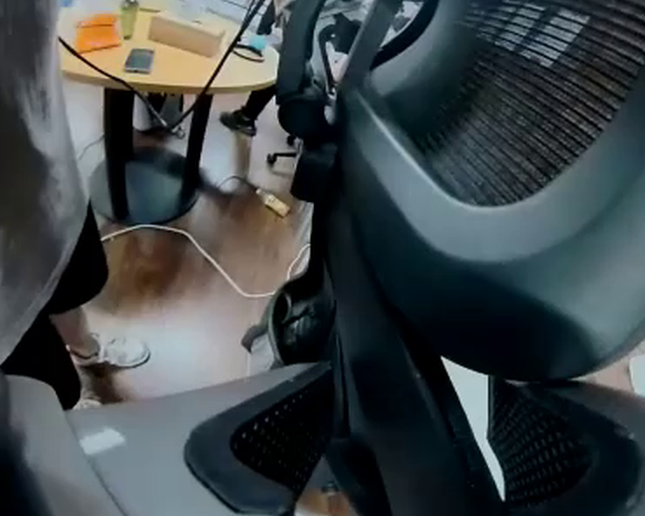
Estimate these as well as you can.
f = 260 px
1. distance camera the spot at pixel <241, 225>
1.34 meters
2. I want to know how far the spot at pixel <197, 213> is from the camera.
1.29 meters
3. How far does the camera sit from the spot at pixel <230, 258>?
1.21 meters
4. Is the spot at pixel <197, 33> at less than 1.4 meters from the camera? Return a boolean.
True
